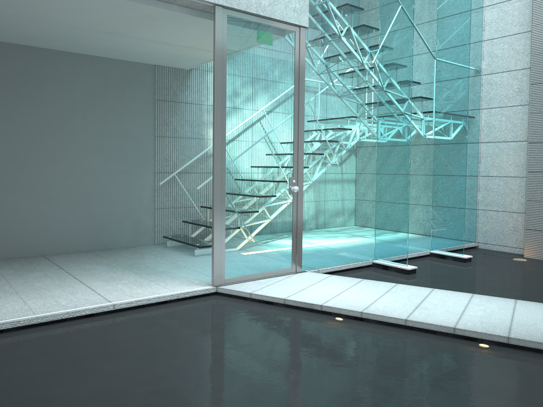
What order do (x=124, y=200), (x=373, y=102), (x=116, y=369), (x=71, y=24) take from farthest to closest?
(x=124, y=200), (x=373, y=102), (x=71, y=24), (x=116, y=369)

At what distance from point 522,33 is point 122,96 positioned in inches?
176

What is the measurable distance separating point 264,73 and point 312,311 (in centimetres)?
183

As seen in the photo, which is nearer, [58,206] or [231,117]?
[231,117]

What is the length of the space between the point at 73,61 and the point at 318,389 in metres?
4.03

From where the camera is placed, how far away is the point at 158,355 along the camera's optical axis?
2336 millimetres

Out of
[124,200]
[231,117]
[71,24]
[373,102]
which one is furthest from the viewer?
[124,200]

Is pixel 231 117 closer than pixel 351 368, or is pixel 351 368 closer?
pixel 351 368

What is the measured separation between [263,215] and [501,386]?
2085 mm

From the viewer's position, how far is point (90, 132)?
480cm

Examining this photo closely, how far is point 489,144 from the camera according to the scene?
18.3 ft

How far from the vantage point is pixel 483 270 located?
442 cm

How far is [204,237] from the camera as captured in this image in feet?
18.5

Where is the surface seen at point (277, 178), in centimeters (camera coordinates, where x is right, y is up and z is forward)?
(5, 7, 379)

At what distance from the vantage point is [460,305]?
306 cm

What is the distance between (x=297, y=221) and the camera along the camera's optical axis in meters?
3.93

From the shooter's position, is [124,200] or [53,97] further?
[124,200]

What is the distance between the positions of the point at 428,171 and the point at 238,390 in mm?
3706

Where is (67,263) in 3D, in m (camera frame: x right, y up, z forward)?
(-1.83, -0.69, 4.21)

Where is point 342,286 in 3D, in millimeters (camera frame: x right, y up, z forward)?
(534, -743, 3516)

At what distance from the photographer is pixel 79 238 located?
15.7 ft

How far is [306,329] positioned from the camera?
2.74 meters

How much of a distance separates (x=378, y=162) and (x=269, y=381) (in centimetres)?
286
